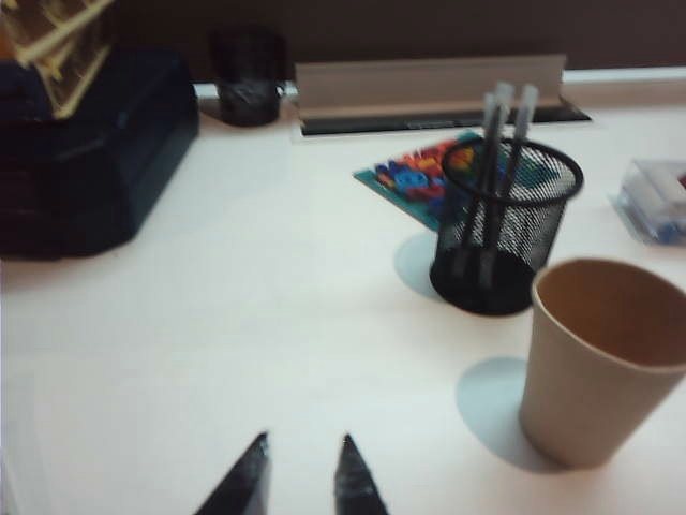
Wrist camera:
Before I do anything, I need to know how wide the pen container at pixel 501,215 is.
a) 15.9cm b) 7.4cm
b

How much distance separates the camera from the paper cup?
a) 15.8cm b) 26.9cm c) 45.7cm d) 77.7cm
b

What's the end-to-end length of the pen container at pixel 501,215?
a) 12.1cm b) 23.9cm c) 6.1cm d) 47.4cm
a

